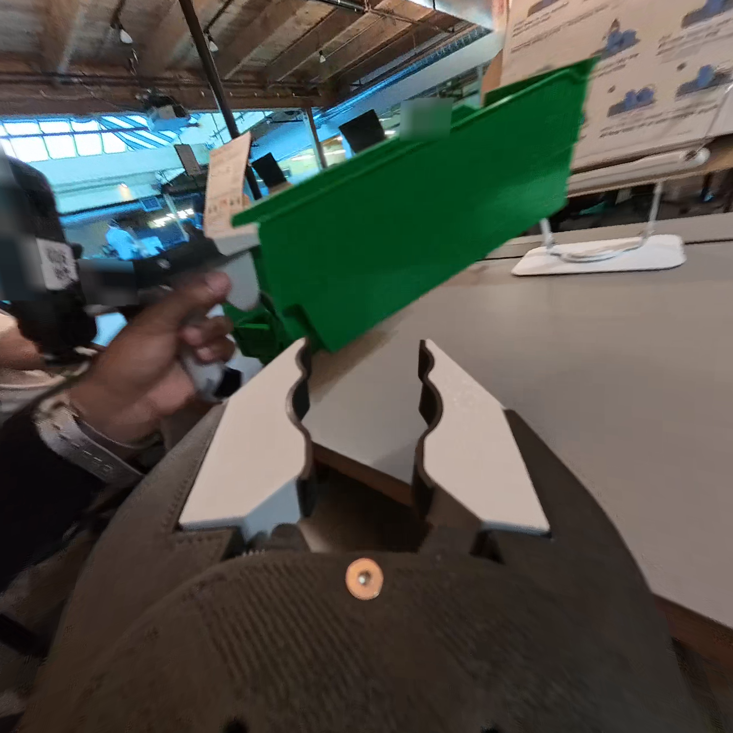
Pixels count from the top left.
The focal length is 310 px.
(1) how far apart the spot at pixel (655, 356) and the spot at pixel (253, 218)
[millimetres]
Solution: Around 385 millimeters, point to point.
(2) how far apart the spot at pixel (20, 583) and the spot at pixel (719, 727)
[millimetres]
Solution: Around 1909 millimeters, point to point.
(3) how far apart the spot at pixel (264, 727) and the spot at pixel (65, 391)
[millimetres]
Solution: Around 259 millimeters, point to point.
(4) What is the depth value of the spot at pixel (655, 356)? [millimetres]
Solution: Looks like 292 millimeters.
(5) So which is further, the spot at pixel (20, 583) or the spot at pixel (719, 727)?
Solution: The spot at pixel (20, 583) is further.
